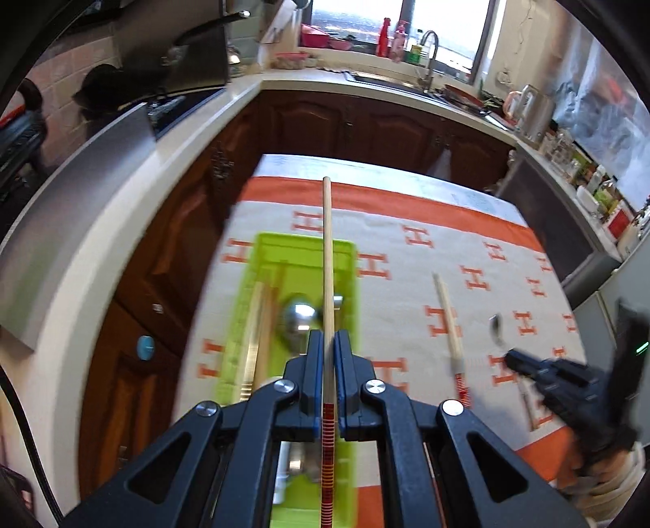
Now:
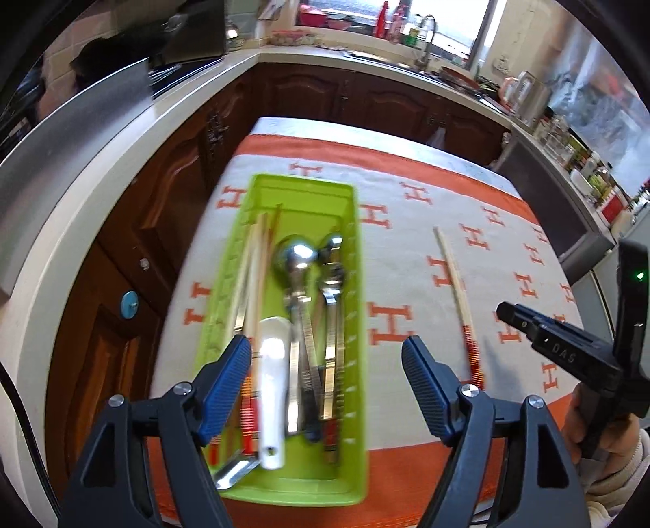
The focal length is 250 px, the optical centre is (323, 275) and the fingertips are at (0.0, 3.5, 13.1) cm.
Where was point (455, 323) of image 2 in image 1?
[449, 372]
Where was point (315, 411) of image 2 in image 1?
[314, 457]
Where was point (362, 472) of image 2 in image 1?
[353, 505]
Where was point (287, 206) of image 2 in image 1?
[291, 261]
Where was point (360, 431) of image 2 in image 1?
[352, 473]
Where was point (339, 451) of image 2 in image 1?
[334, 487]
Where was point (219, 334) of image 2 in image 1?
[230, 393]
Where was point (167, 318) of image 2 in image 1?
[182, 370]
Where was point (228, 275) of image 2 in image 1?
[235, 339]
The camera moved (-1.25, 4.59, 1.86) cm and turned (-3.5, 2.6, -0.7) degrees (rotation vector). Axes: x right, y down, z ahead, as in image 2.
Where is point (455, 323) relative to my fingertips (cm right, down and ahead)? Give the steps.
In image 1: (449, 372)
Lens distortion: too large to triangulate
Depth by eye: about 24.7 cm
Right of the camera: about 14.7 cm
Down from the camera: about 5.3 cm
From the fingertips = (right, down, depth) - fingertips = (14.7, 5.3, 24.7) - (0.0, 3.5, 13.1) = (14.7, 1.8, 11.6) cm
Between the fingers? no
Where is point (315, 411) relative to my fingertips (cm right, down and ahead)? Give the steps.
In image 1: (314, 457)
Lens distortion: too large to triangulate
Depth by eye: about 16.8 cm
Right of the camera: about -0.6 cm
Down from the camera: about 10.2 cm
From the fingertips = (right, down, depth) - fingertips = (-0.6, 10.2, 16.8) - (0.0, 3.5, 13.1) = (-0.6, 6.7, 3.7) cm
Between the fingers? no
